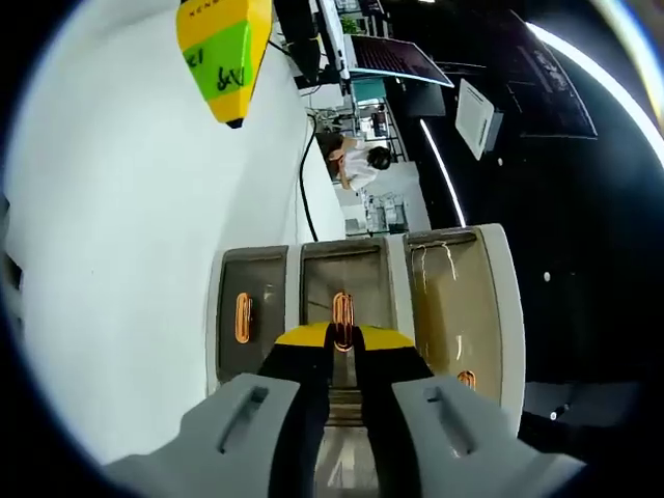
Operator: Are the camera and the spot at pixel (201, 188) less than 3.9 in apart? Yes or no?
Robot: no
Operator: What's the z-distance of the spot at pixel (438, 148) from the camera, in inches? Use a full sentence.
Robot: The distance between the lens and the spot at pixel (438, 148) is 165.8 in.
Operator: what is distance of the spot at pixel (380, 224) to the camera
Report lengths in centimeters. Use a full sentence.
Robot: The camera sees the spot at pixel (380, 224) at a depth of 506.1 cm.
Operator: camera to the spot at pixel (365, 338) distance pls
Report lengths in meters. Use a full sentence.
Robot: Looking through the camera, the spot at pixel (365, 338) is about 0.097 m away.
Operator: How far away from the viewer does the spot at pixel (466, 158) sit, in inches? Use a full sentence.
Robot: From where the picture was taken, the spot at pixel (466, 158) is about 133.3 in away.
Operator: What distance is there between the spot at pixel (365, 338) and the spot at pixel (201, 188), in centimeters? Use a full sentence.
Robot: A string stretched from the spot at pixel (365, 338) to the spot at pixel (201, 188) would measure 16.1 cm.
